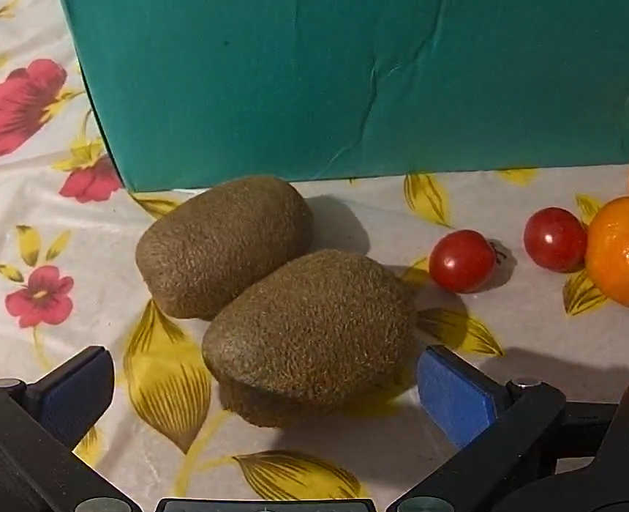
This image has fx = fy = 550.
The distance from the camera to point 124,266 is 8.5 inches.
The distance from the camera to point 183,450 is 7.0 inches.
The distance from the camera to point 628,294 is 7.5 inches.
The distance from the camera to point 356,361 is 6.3 inches.
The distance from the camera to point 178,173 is 9.0 inches.
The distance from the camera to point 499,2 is 6.6 inches.
